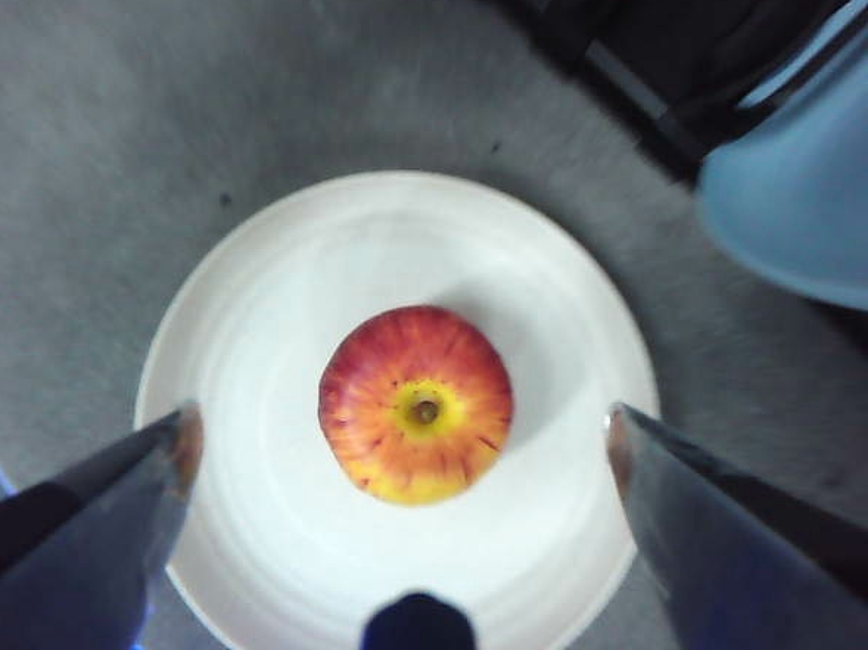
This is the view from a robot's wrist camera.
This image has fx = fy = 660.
Work out how far left or right the plate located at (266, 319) is from the claw. Round it.
left by 6 centimetres

What's the distance between the gripper's fingertips and the apple? Round it.
roughly 8 centimetres

Forward gap along the approach axis between gripper tips and the plate? Round it.
roughly 14 centimetres

